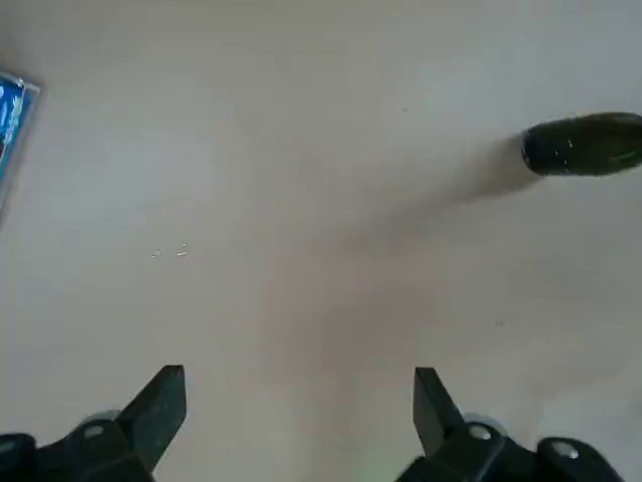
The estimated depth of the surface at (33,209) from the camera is 0.560 m.
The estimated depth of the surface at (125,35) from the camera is 0.538 m.
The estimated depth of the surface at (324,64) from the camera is 0.579 m.
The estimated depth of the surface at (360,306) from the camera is 0.655 m.
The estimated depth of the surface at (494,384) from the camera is 0.717 m.
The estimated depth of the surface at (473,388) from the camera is 0.712 m.
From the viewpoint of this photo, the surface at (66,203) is 0.565 m away.
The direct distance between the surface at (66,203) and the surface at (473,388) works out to 0.743 m.
